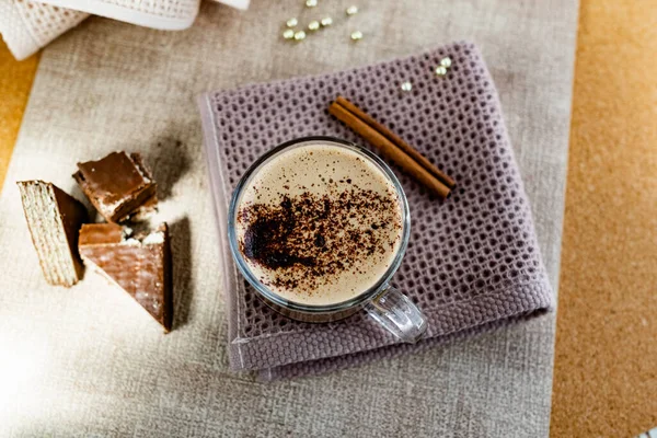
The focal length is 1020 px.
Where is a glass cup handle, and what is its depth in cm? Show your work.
Pixel: (398, 314)
Edge pixels: (375, 297), (422, 334)
Size in pixels = √((422 − 375)² + (334 − 297)²) = 60 px
True size ≈ 2.8 cm
Distance from the camera = focal length × true size ÷ size in pixels = 1020 × 2.8 ÷ 60 = 47.6 cm
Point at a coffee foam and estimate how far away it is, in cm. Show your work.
Pixel: (320, 225)
Edge pixels: (237, 222), (401, 225)
Size in pixels = √((401 − 237)² + (225 − 222)²) = 164 px
True size ≈ 7.7 cm
Distance from the camera = focal length × true size ÷ size in pixels = 1020 × 7.7 ÷ 164 = 47.9 cm
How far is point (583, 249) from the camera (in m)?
0.558
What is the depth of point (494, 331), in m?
0.526
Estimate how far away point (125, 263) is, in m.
0.514
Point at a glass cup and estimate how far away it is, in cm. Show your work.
Pixel: (372, 297)
Edge pixels: (252, 165), (412, 341)
Size in pixels = √((412 − 252)² + (341 − 165)²) = 238 px
True size ≈ 11.1 cm
Distance from the camera = focal length × true size ÷ size in pixels = 1020 × 11.1 ÷ 238 = 47.6 cm
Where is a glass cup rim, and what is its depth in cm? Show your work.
Pixel: (324, 307)
Edge pixels: (228, 228), (410, 228)
Size in pixels = 410 − 228 = 182 px
True size ≈ 8.4 cm
Distance from the camera = focal length × true size ÷ size in pixels = 1020 × 8.4 ÷ 182 = 47.1 cm
